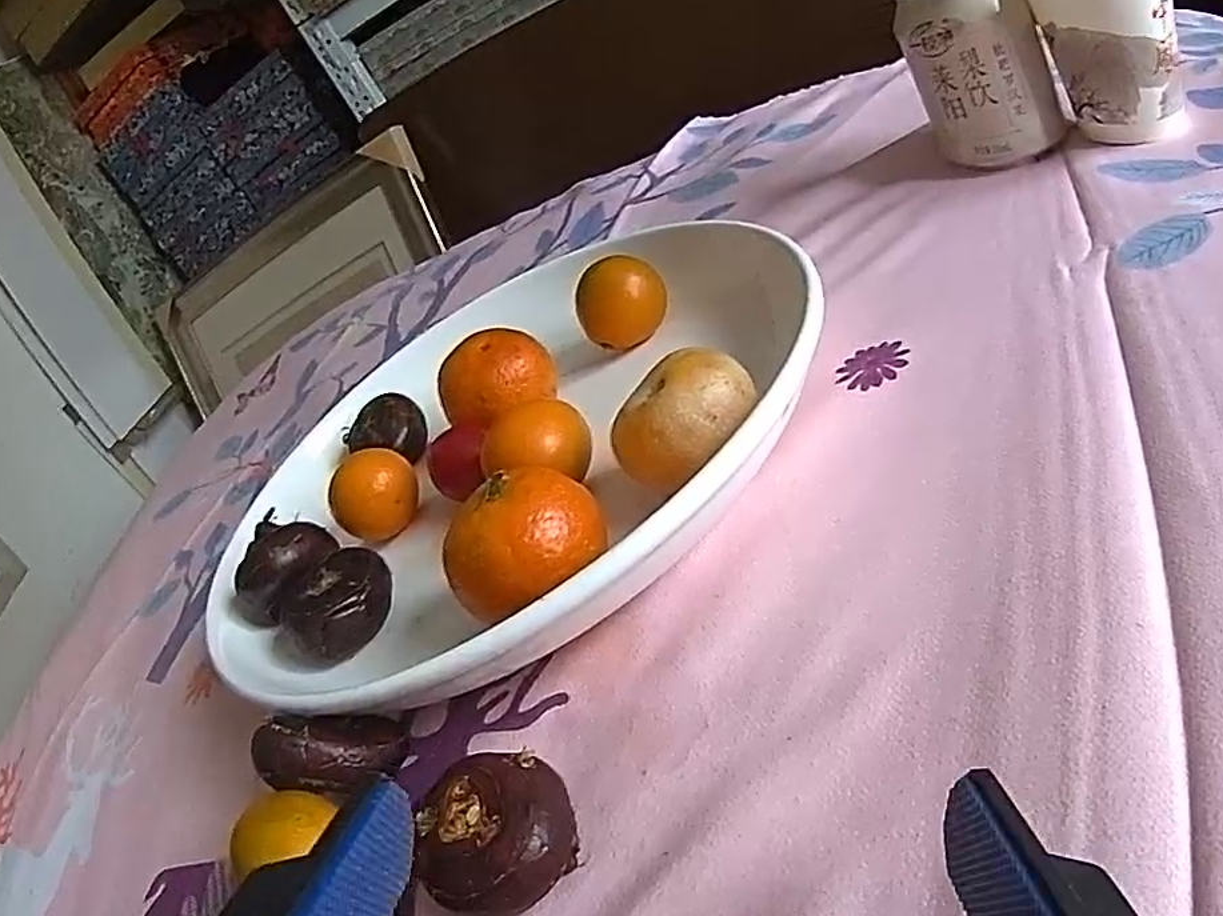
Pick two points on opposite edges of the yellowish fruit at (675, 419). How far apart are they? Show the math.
Physical size ≈ 4.3 cm
Edges: (629, 475), (729, 356)
Size in the image = √((729 - 629)² + (475 - 356)²) = 155 px
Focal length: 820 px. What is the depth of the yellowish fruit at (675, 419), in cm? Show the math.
Depth = focal length × physical size / size in the image = 820 × 4.3 / 155 = 22.7 cm
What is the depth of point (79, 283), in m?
1.18
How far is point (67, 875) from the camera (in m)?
0.27
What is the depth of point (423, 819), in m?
0.18
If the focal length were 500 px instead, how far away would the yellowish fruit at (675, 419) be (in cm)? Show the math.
Depth = focal length × physical size / size in the image = 500 × 4.3 / 155 = 13.9 cm
